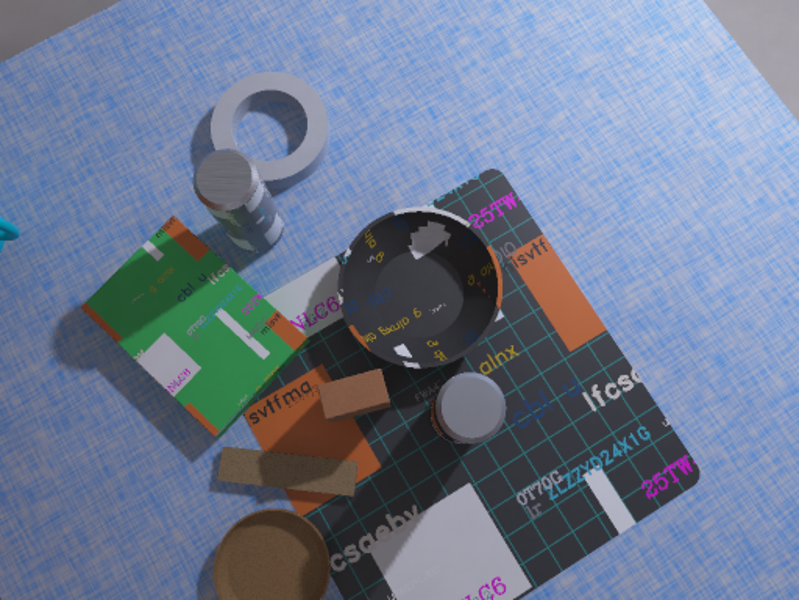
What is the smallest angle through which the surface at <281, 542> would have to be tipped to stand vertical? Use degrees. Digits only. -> 90
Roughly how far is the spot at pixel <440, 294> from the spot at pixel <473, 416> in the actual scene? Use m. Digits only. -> 0.18
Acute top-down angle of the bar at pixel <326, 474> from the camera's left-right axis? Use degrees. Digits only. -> 6
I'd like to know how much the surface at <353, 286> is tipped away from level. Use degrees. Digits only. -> 52
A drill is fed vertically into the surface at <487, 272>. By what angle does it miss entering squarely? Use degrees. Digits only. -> 54
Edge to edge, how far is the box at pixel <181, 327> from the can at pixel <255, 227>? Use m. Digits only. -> 0.02
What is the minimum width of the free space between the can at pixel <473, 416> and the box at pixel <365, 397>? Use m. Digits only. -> 0.04
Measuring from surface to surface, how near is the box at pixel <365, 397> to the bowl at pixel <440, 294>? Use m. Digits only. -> 0.01
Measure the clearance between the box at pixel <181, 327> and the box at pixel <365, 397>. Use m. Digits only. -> 0.04
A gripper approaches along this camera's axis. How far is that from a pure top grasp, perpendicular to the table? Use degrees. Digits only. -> 12
